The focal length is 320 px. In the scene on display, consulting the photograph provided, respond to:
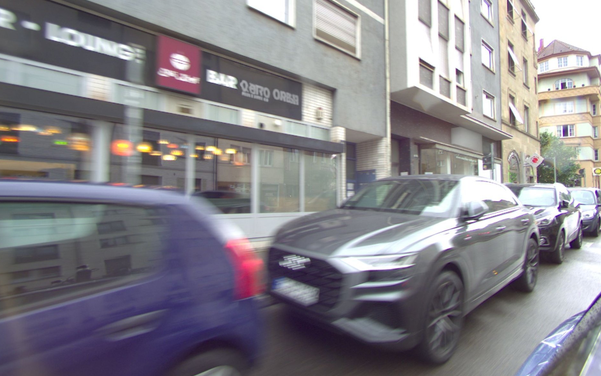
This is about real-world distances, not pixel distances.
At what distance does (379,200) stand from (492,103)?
17.7 meters

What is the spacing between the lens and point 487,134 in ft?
59.1

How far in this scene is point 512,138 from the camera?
66.8 ft

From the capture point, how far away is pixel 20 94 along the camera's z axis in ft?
14.5

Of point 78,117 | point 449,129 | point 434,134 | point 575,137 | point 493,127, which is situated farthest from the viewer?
point 575,137

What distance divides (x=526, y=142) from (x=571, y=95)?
108ft

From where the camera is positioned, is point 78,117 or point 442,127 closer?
point 78,117

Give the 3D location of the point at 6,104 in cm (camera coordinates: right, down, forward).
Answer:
(-418, -114, 445)

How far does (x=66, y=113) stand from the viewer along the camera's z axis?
194 inches

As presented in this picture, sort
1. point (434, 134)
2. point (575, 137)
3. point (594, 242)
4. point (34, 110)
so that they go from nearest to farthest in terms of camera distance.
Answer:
1. point (34, 110)
2. point (594, 242)
3. point (434, 134)
4. point (575, 137)

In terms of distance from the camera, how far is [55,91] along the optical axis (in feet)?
15.5

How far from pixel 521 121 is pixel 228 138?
22.5 metres

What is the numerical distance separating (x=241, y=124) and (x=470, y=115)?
13.4 m

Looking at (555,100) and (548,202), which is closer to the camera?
(548,202)

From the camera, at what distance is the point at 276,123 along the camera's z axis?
8.00 m

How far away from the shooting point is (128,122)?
5518 mm

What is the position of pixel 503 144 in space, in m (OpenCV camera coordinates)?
(12.20, -2.50, 19.32)

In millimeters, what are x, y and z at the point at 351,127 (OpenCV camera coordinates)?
(1557, -1780, 9675)

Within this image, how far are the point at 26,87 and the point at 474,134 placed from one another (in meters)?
17.4

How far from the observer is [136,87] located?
11.8 feet

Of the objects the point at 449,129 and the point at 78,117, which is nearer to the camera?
the point at 78,117

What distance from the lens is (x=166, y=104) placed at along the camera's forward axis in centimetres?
625

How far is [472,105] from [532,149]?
13859mm
